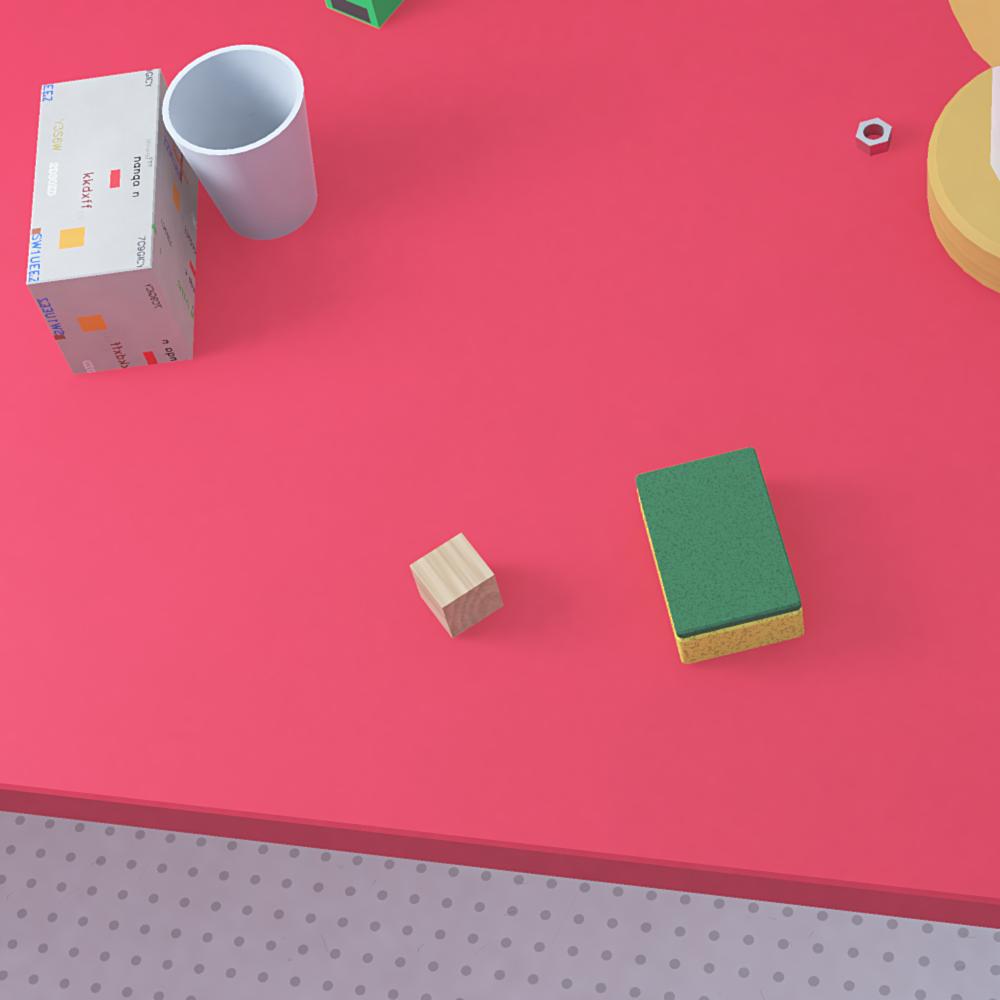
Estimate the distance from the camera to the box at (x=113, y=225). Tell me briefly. Roughly 1175 millimetres from the viewpoint.
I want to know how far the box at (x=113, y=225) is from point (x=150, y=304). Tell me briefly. I'd say 42 millimetres.
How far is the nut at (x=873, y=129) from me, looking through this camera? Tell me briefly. Around 1227 millimetres.
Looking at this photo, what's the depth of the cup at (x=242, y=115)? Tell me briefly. I'd estimate 1251 millimetres.
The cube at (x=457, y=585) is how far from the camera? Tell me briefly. 1092 millimetres from the camera.
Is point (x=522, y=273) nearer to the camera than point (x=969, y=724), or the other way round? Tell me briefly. Point (x=969, y=724).
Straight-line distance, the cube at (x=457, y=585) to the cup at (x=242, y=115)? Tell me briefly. My estimate is 307 millimetres.
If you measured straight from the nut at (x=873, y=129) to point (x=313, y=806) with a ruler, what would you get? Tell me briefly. Around 448 millimetres.
